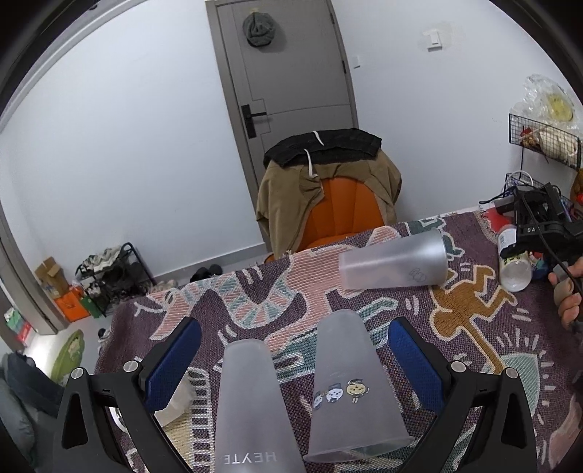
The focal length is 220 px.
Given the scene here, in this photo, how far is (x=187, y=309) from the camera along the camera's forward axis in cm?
32.3

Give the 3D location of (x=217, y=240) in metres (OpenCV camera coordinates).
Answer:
(-0.563, -0.093, 1.608)

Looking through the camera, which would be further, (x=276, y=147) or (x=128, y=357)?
(x=276, y=147)

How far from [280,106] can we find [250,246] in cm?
104.7

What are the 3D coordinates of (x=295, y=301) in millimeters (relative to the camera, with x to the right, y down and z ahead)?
(3, 71, 323)

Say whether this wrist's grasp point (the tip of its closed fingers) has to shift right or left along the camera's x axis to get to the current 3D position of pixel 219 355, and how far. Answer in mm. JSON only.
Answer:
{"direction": "left", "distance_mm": 98}

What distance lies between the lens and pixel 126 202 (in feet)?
4.093

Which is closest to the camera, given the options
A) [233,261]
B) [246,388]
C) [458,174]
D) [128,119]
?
[246,388]

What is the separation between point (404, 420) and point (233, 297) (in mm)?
284

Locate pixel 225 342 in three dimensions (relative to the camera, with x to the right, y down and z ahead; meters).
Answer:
(-0.094, 0.123, 0.281)

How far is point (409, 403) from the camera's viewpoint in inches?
6.60

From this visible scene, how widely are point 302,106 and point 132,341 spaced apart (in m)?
1.506

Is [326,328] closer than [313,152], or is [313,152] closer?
[326,328]

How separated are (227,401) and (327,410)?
0.284 feet

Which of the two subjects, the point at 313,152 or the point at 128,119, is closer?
the point at 313,152

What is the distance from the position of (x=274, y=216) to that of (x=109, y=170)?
4.257ft

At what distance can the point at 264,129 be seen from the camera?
50.36 inches

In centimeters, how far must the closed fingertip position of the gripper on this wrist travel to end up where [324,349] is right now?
9.0

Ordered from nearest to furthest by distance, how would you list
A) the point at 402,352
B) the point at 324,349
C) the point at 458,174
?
the point at 402,352 → the point at 324,349 → the point at 458,174

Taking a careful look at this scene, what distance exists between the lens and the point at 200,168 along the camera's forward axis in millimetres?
1308

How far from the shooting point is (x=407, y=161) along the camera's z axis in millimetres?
1061

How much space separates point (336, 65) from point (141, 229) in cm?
182.5

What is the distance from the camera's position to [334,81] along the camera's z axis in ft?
3.884

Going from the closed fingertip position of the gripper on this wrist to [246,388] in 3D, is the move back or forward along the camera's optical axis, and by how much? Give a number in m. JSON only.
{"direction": "forward", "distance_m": 0.038}

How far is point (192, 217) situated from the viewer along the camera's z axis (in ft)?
4.801

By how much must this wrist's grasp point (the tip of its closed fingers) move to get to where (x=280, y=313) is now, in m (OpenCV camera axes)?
(-0.018, 0.051, 0.181)

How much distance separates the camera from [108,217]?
1248 millimetres
